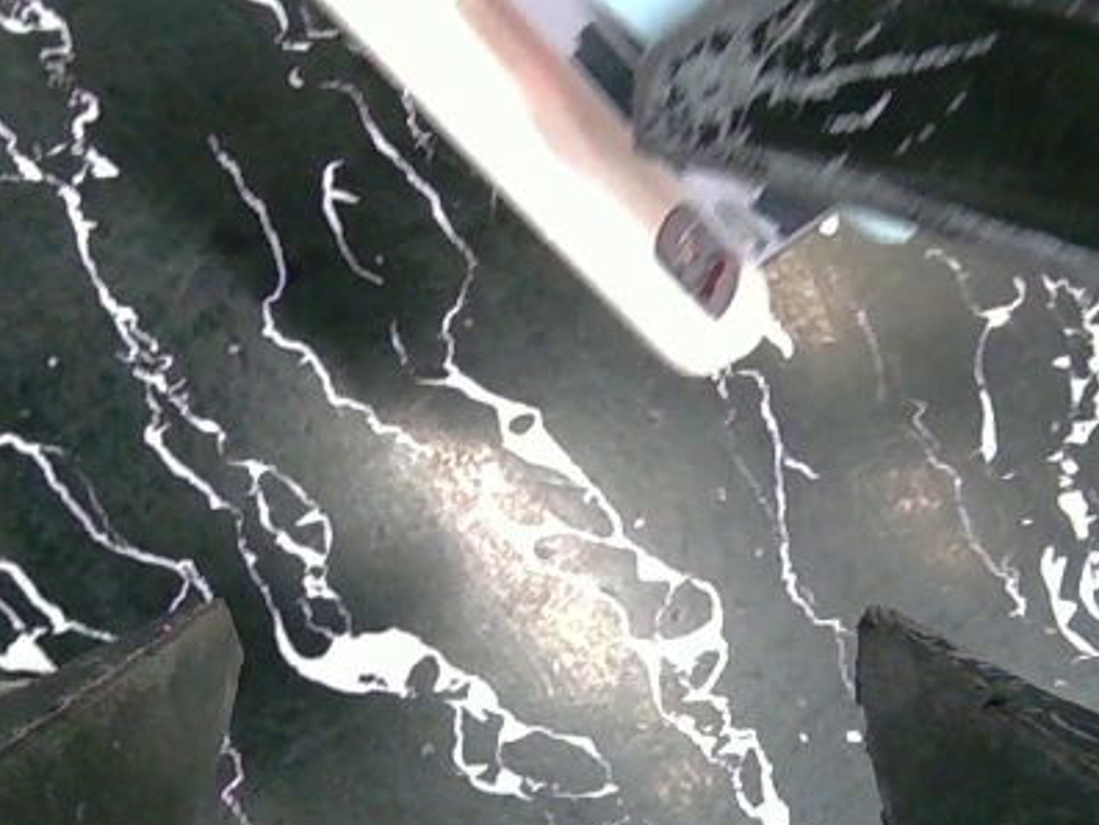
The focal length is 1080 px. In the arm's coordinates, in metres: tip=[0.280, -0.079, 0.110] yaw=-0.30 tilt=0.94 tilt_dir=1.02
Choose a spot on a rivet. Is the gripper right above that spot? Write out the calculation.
Rivet: pixel (698, 256)
Going straight down, the gripper lands at: (402, 595)
Offset right in the image: about 0.018 m
Offset up in the image: about 0.051 m
Image right, in the arm's axes = (cos(yaw), sin(yaw)) = (cos(-0.30), sin(-0.30)) = (0.955, -0.296)
Image up, in the arm's axes = (-sin(yaw), cos(yaw)) = (0.296, 0.955)
Move = offset right * image right + offset up * image up = 0.018 * (0.955, -0.296) + 0.051 * (0.296, 0.955) = (0.032, 0.043) m
Target = tip + move = (0.280, -0.079) + (0.032, 0.043) = (0.312, -0.036) m
Distance to move = sqrt(0.032^2 + 0.043^2) = 0.054 m
Lined up (within 0.02 m)? 0.054 >= 0.02, so no
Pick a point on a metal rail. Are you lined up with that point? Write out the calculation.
Metal rail: pixel (543, 67)
Going straight down, the gripper lands at: (402, 595)
Offset right in the image: about -0.005 m (measured parallel to the ground, though from here the point appears right of the landing spot)
Offset up in the image: about 0.073 m
Image right, in the arm's axes = (cos(yaw), sin(yaw)) = (cos(-0.30), sin(-0.30)) = (0.955, -0.296)
Image up, in the arm's axes = (-sin(yaw), cos(yaw)) = (0.296, 0.955)
Move = offset right * image right + offset up * image up = -0.005 * (0.955, -0.296) + 0.073 * (0.296, 0.955) = (0.017, 0.071) m
Target = tip + move = (0.280, -0.079) + (0.017, 0.071) = (0.297, -0.008) m
Distance to move = sqrt(0.017^2 + 0.071^2) = 0.073 m
Lined up (within 0.02 m)? 0.073 >= 0.02, so no
